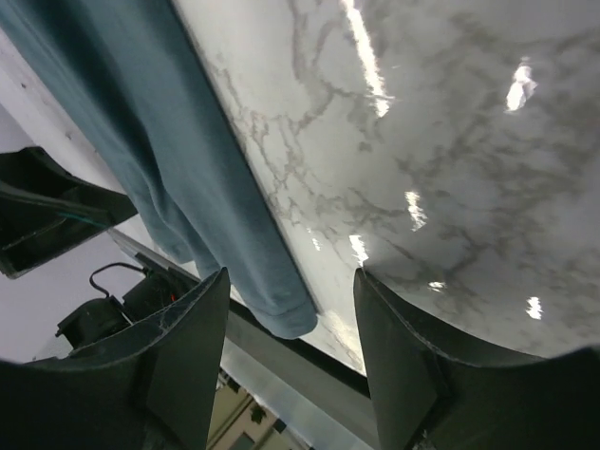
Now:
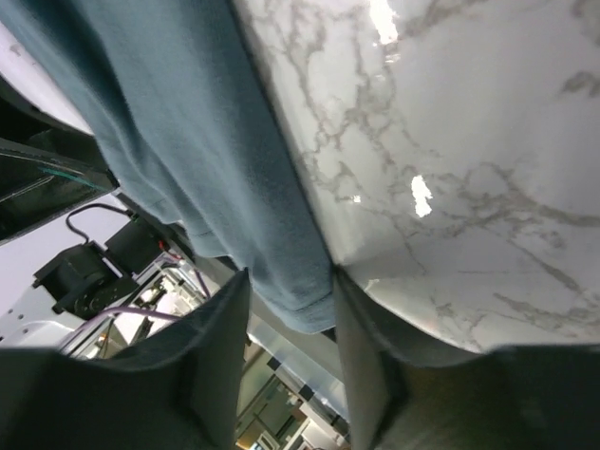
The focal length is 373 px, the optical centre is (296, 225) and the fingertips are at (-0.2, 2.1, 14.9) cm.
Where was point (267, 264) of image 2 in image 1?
[252, 277]
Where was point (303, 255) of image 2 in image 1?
[278, 268]
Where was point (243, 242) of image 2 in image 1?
[236, 265]
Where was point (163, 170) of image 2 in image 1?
[180, 214]
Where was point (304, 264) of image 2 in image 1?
[279, 275]
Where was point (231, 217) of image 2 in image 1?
[227, 245]
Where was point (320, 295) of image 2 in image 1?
[295, 304]
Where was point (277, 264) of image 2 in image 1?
[259, 275]
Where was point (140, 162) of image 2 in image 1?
[163, 211]
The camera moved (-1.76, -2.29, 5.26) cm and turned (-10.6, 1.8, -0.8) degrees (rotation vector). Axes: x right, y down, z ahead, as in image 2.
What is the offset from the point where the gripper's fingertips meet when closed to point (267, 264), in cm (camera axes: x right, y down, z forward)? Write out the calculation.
In image 1: (252, 277)
Lens distortion: small
Without the rotation = (252, 277) rotated by (10.6, -1.8, 0.8) degrees = (240, 207)
Disparity in y = 207 - 264 = -57 px
Pixels from centre = 207 - 225 = -18 px
Depth = (focal length × move down - pixels from centre × move ahead) / disparity = (373 × (-2.29) - (-18) × 5.26) / (-57) = (-854.17 - (-94.68)) / (-57) = -759.49 / (-57) = 13.3 cm
Right of the camera = (x - centre x) × depth / focal length = (267 - 296) × 13.3 / 373 = -1.0 cm
Down from the camera = (y - centre y) × depth / focal length = (264 - 225) × 13.3 / 373 = 1.4 cm
From the fingertips = (right, down, depth) - fingertips = (-1.0, 1.4, 13.3) - (-0.2, 2.1, 14.9) = (-0.8, -0.7, -1.6) cm
Between the fingers? maybe
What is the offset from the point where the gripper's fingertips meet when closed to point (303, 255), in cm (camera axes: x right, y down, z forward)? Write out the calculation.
In image 1: (278, 268)
Lens distortion: small
Without the rotation = (278, 268) rotated by (10.6, -1.8, 0.8) degrees = (266, 198)
Disparity in y = 198 - 255 = -57 px
Pixels from centre = 198 - 225 = -27 px
Depth = (focal length × move down - pixels from centre × move ahead) / disparity = (373 × (-2.29) - (-27) × 5.26) / (-57) = (-854.17 - (-142.02)) / (-57) = -712.15 / (-57) = 12.5 cm
Right of the camera = (x - centre x) × depth / focal length = (303 - 296) × 12.5 / 373 = 0.2 cm
Down from the camera = (y - centre y) × depth / focal length = (255 - 225) × 12.5 / 373 = 1.0 cm
From the fingertips = (right, down, depth) - fingertips = (0.2, 1.0, 12.5) - (-0.2, 2.1, 14.9) = (0.4, -1.1, -2.4) cm
Between the fingers? no
